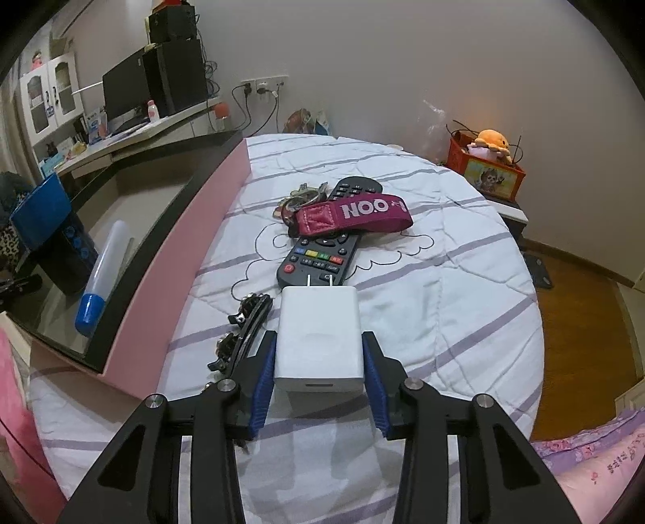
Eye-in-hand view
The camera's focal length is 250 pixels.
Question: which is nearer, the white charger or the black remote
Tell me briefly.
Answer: The white charger is closer.

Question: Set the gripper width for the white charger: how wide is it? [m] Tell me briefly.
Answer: I'd put it at 0.038 metres.

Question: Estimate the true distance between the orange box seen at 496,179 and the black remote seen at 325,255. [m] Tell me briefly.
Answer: Around 1.021 metres.

